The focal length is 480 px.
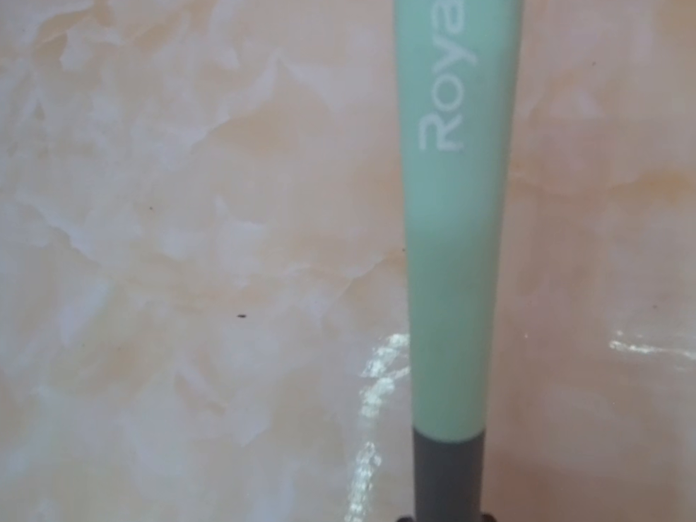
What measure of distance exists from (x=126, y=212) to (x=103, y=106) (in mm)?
31

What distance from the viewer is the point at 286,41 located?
0.440 feet

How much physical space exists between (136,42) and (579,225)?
135mm

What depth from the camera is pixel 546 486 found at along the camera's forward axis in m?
0.101

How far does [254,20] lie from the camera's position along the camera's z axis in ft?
0.454

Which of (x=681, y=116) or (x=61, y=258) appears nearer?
(x=681, y=116)

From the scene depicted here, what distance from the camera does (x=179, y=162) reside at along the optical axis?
0.481 ft

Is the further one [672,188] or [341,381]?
[341,381]

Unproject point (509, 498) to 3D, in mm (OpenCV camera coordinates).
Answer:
(38, 52, 105)

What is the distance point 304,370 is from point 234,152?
5.9 centimetres

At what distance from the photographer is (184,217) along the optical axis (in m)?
0.145

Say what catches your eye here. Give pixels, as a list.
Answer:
- spatula (453, 232)

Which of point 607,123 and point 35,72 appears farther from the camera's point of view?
point 35,72

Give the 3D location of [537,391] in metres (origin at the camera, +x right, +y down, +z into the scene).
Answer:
(0.044, 0.028, 0.103)

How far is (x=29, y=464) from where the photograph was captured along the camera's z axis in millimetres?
165

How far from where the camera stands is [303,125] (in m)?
0.131

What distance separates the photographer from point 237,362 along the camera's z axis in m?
0.137
